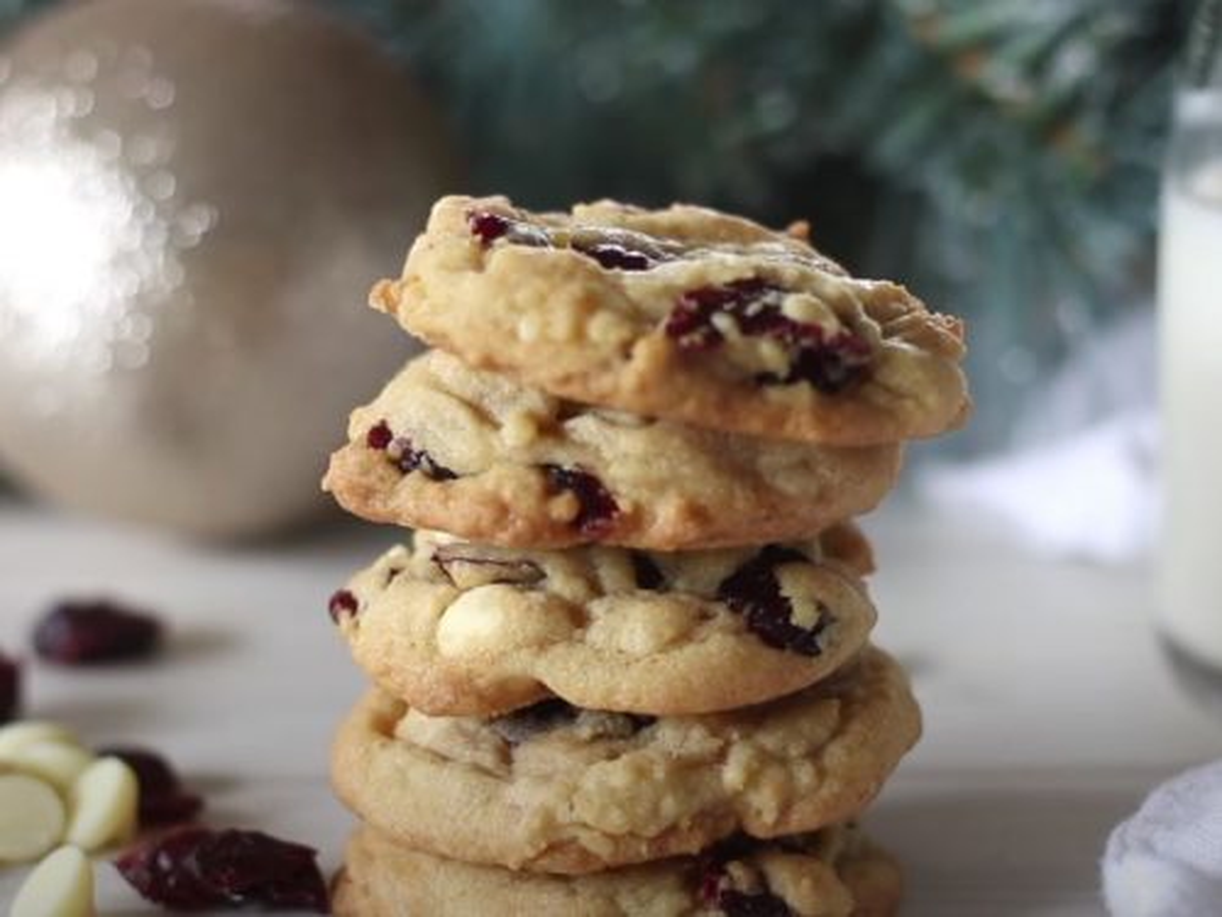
- The dried cranberry on table seen at (96,634) from the white chocolate chip seen at (502,622), distance (mm)? Use a full sentence.
- The dried cranberry on table seen at (96,634) and the white chocolate chip seen at (502,622) are 132 millimeters apart.
- I'd like the distance from the camera to the white chocolate chip on table seen at (103,805). Answer in mm. Use a full sentence.
- The distance between the lens and the white chocolate chip on table seen at (103,805) is 381 millimeters.
- What's the depth of the cookie seen at (683,321) in this frame (mm)? Use a full sentence.
- Seen from the camera, the cookie seen at (683,321) lies at a depth of 320 millimeters.
- What depth does the camera see the white chocolate chip seen at (502,622) at (mm)? Use a full sentence.
- The photo places the white chocolate chip seen at (502,622) at a depth of 332 millimeters.
- In the actual world, the dried cranberry seen at (768,324) is how far from the white chocolate chip on table seen at (103,805) (mm)? Use a full sentence.
- The estimated distance from the white chocolate chip on table seen at (103,805) to the dried cranberry seen at (768,324) is 112 millimeters.
- What's the distance between the cookie seen at (683,321) and pixel (262,243) (mm)? Use a full sentence.
- Between the cookie seen at (683,321) and pixel (262,243), the distance is 166 millimeters.
- I'd like to know the distance between pixel (1127,365) and pixel (903,64). Answer in mm. Use a full sentence.
- In the real scene, pixel (1127,365) and pixel (903,64) are separated by 72 millimeters, point to point.
